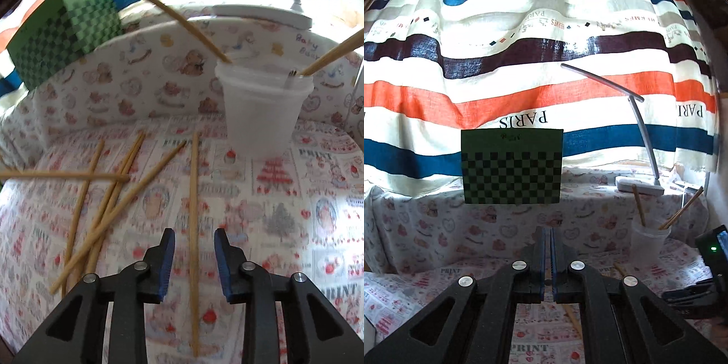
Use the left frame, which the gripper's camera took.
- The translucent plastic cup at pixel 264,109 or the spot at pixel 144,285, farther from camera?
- The translucent plastic cup at pixel 264,109 is farther.
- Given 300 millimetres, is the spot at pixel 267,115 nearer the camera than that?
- Yes.
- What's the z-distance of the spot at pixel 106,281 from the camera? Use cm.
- It's 7.0 centimetres away.
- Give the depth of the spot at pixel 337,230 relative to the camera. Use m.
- The depth is 0.111 metres.
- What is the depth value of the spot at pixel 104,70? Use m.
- I'd estimate 0.195 metres.
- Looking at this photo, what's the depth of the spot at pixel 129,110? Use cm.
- It's 25.7 centimetres away.
